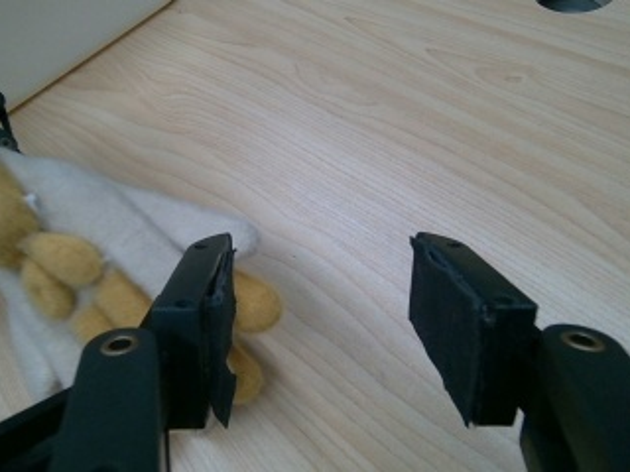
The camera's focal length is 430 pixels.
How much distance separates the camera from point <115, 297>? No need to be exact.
It's roughly 17 centimeters from the lens.
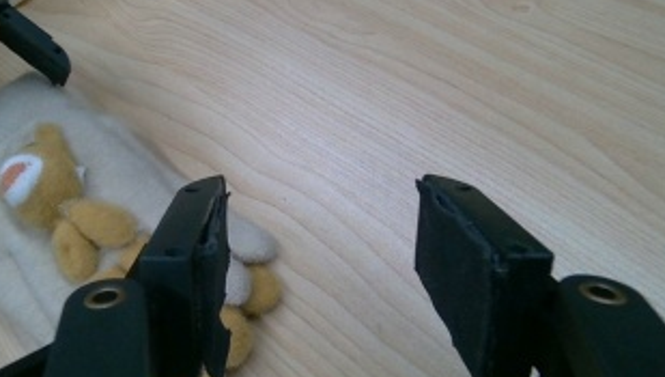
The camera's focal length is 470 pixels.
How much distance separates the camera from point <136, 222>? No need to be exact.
It's roughly 19 centimeters from the lens.
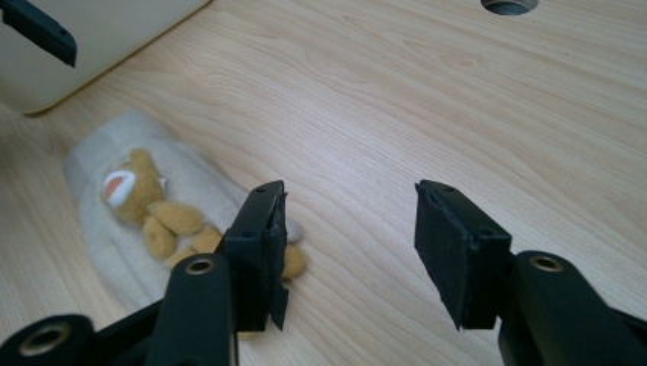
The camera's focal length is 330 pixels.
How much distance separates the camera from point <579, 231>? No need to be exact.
It's roughly 20 centimeters from the lens.
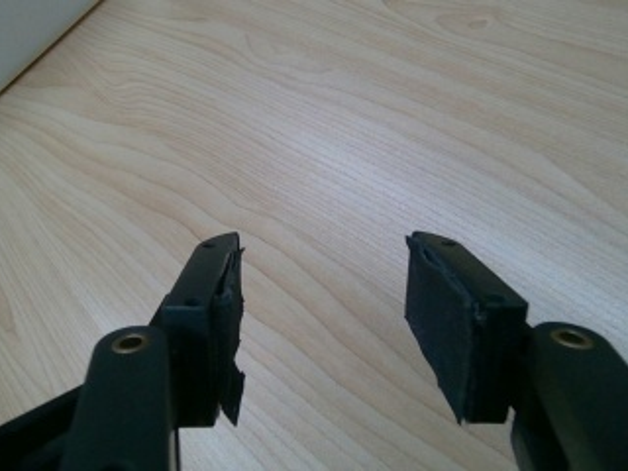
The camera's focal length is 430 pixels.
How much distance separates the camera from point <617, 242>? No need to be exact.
It's roughly 18 centimeters from the lens.
